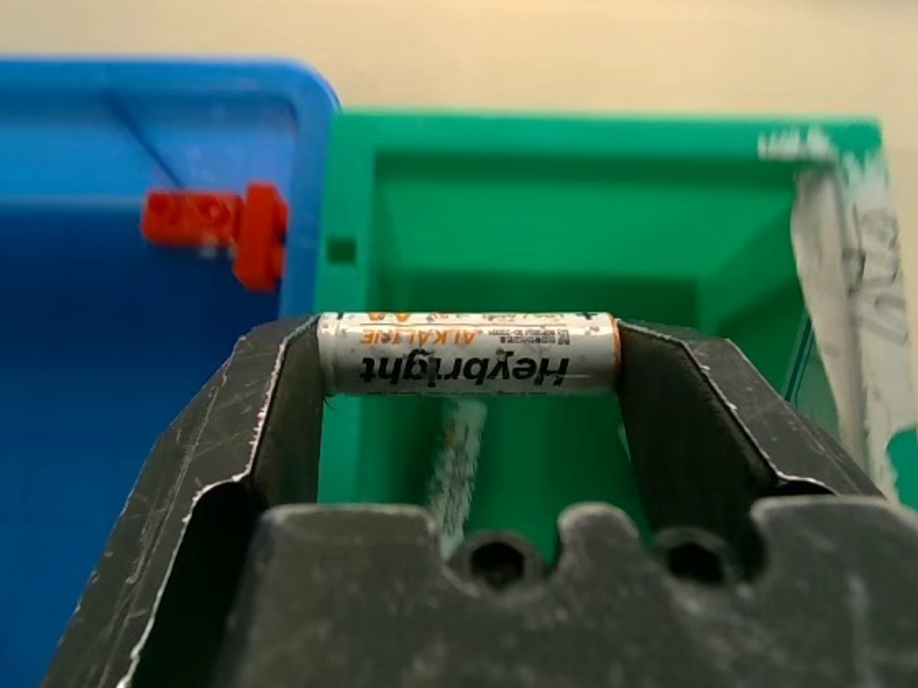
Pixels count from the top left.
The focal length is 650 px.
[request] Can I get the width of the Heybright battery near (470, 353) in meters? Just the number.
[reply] 0.012
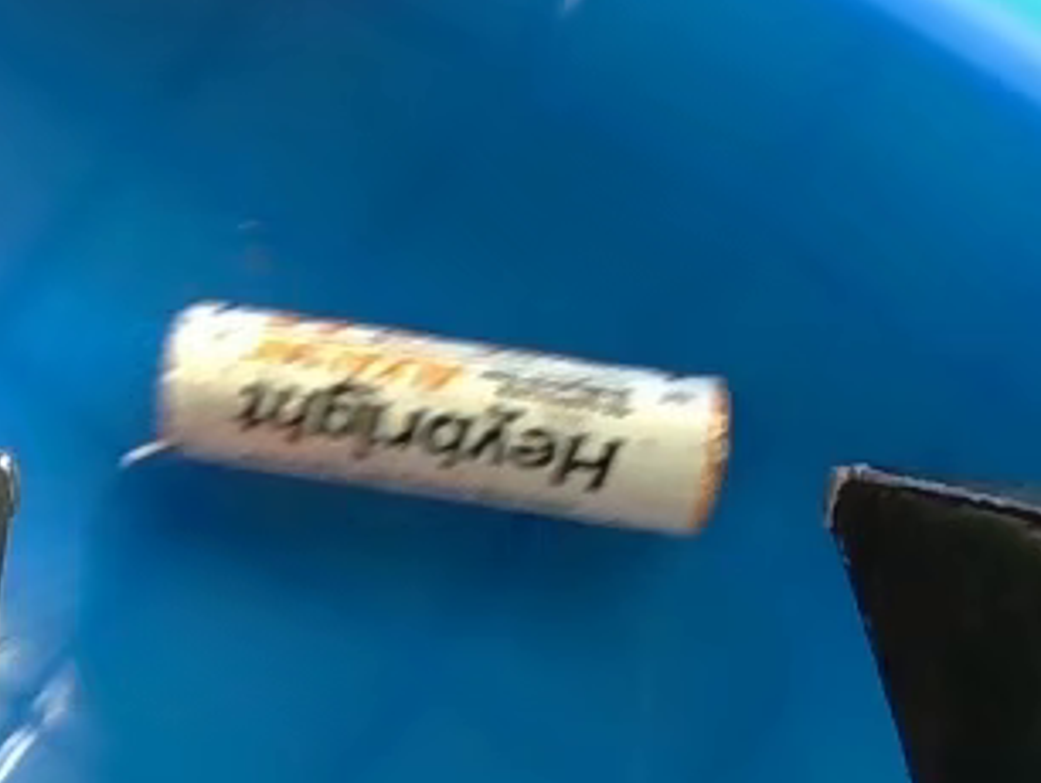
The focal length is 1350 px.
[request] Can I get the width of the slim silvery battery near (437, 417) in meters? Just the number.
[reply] 0.014
